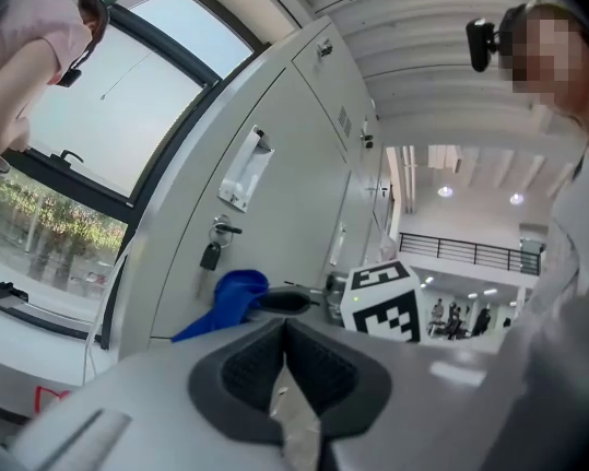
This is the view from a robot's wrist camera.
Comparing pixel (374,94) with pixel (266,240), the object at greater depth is pixel (374,94).
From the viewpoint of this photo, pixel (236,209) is 19 cm away.
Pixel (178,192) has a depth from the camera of 13 cm.
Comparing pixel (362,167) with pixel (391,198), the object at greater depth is pixel (391,198).
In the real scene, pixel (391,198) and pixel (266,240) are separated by 705 cm, point to point.
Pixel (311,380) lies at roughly 8 cm from the camera.
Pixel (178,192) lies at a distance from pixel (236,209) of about 7 cm.
